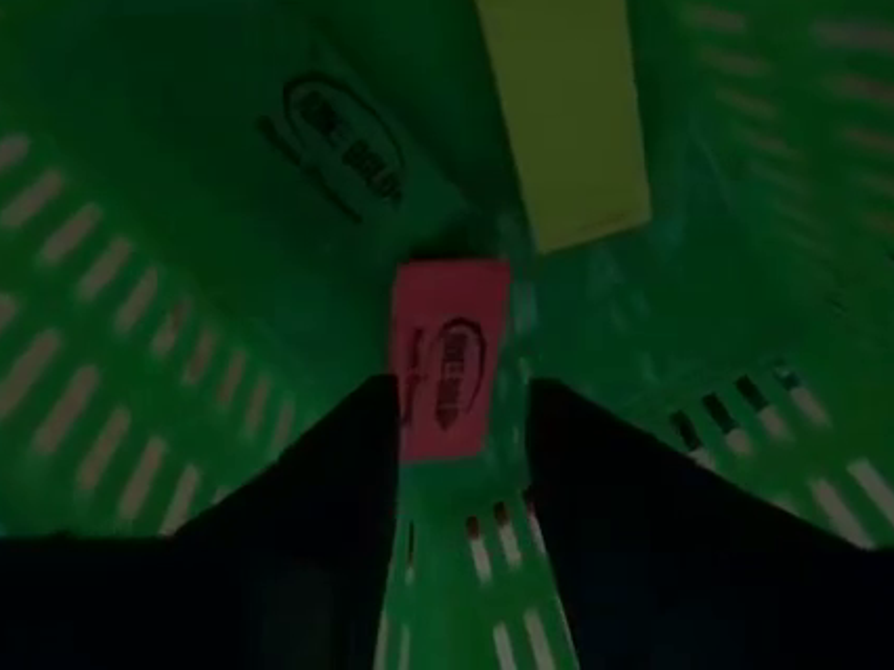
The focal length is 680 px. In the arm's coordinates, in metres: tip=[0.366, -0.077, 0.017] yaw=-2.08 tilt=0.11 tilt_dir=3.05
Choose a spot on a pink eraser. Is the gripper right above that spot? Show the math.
Pink eraser: pixel (448, 301)
Spot straight below the gripper: (467, 373)
Gap right in the image ≈ -0.003 m
Gap up in the image ≈ 0.014 m
Image right, in the arm's axes = (cos(yaw), sin(yaw)) = (cos(-2.08), sin(-2.08)) = (-0.487, -0.873)
Image up, in the arm's axes = (-sin(yaw), cos(yaw)) = (0.873, -0.487)
Move = gap right × image right + gap up × image up = -0.003 × (-0.487, -0.873) + 0.014 × (0.873, -0.487) = (0.014, -0.004) m
Target = tip + move = (0.366, -0.077) + (0.014, -0.004) = (0.380, -0.081) m
Distance to move = √(0.014² + (-0.004)²) = 0.015 m
Lined up (within 0.02 m)? 0.015 < 0.02, so yes
